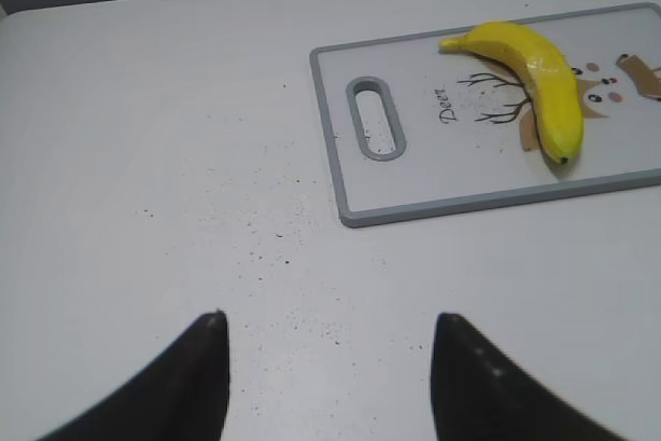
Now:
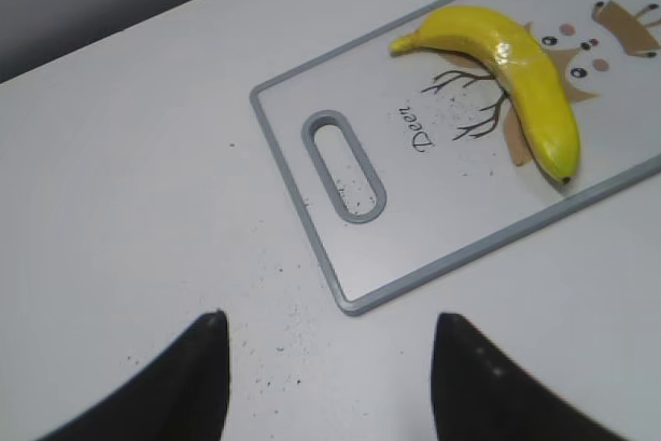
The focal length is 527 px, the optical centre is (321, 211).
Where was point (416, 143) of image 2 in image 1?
[442, 116]
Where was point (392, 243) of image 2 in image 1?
[401, 180]
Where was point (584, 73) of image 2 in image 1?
[599, 99]
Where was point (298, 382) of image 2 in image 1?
[287, 262]
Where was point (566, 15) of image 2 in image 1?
[595, 57]
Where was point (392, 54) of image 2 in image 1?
[440, 51]
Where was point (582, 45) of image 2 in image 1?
[603, 80]
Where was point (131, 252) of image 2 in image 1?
[172, 139]
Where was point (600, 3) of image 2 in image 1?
[625, 55]
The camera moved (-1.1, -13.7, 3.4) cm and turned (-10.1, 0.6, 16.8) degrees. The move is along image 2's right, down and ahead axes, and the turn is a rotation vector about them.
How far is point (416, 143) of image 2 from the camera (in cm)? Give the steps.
Match in image 1: (442, 116)
Lens distortion: small
Corrected for the turn = (442, 116) rotated by (10.1, -0.6, -16.8) degrees = (394, -15)
Shift in y = -15 - 143 = -158 px
Pixels from centre = -15 - 211 = -226 px
Depth = (focal length * move down - pixels from centre * move ahead) / shift = (527 * (-13.7) - (-226) * 3.4) / (-158) = (-7219.9 - (-768.4)) / (-158) = -6451.5 / (-158) = 40.8 cm
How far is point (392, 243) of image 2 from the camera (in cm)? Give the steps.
Match in image 1: (401, 180)
Lens distortion: small
Corrected for the turn = (401, 180) rotated by (10.1, -0.6, -16.8) degrees = (371, 64)
Shift in y = 64 - 243 = -179 px
Pixels from centre = 64 - 211 = -147 px
Depth = (focal length * move down - pixels from centre * move ahead) / shift = (527 * (-13.7) - (-147) * 3.4) / (-179) = (-7219.9 - (-499.8)) / (-179) = -6720.1 / (-179) = 37.5 cm
